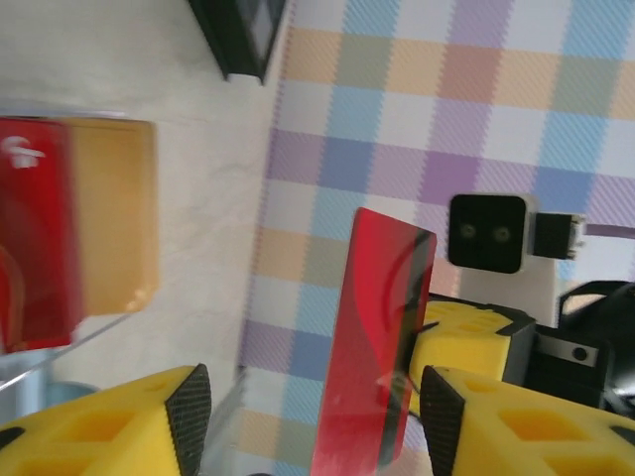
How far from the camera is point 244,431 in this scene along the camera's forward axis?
2.455 feet

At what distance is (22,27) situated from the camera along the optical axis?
183 mm

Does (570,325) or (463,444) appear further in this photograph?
(570,325)

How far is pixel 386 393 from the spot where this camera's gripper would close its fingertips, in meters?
0.049

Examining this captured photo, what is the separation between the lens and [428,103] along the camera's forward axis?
652mm

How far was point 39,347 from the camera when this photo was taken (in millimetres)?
154

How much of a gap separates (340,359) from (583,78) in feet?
2.356

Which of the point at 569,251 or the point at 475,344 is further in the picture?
the point at 569,251

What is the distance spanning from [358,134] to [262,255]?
0.275 m

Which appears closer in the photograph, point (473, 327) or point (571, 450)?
point (571, 450)

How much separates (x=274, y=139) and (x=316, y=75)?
0.131 metres

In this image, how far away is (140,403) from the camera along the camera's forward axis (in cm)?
7.0

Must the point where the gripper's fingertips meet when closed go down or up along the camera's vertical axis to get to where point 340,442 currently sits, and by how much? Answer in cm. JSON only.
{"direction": "down", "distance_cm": 2.6}

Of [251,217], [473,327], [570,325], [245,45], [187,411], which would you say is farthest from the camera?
[251,217]

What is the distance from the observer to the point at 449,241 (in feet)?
0.728

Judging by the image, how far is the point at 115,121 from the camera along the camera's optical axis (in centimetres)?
15.8

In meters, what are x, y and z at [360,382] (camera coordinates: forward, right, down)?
(0.120, 0.015, 0.044)

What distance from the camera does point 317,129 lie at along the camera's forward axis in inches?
26.92

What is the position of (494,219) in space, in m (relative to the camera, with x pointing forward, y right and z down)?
(0.204, 0.096, -0.010)

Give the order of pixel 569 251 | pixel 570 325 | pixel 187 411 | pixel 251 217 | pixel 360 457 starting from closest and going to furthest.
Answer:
1. pixel 187 411
2. pixel 360 457
3. pixel 569 251
4. pixel 570 325
5. pixel 251 217

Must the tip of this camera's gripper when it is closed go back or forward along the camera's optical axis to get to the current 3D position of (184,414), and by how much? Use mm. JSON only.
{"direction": "back", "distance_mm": 17}

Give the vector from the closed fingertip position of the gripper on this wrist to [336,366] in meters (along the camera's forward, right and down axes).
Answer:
(0.019, 0.006, 0.001)

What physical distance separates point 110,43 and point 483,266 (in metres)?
0.260

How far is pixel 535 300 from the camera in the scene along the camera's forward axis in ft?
0.676

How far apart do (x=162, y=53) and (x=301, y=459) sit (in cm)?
72.2

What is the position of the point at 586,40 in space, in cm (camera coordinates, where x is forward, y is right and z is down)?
(60.9, 43.4, -31.4)

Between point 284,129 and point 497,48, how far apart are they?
14.80 inches
